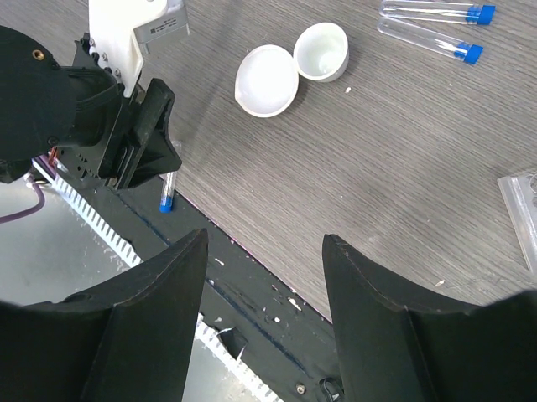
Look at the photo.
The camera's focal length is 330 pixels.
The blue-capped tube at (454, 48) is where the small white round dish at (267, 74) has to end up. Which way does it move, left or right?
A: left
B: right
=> B
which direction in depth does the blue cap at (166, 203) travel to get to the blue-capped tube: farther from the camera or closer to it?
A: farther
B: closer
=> B
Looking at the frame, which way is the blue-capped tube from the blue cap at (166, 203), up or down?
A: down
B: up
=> B
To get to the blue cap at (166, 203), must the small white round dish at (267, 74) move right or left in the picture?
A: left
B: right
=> A
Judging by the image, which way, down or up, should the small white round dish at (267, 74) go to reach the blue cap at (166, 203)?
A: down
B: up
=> A
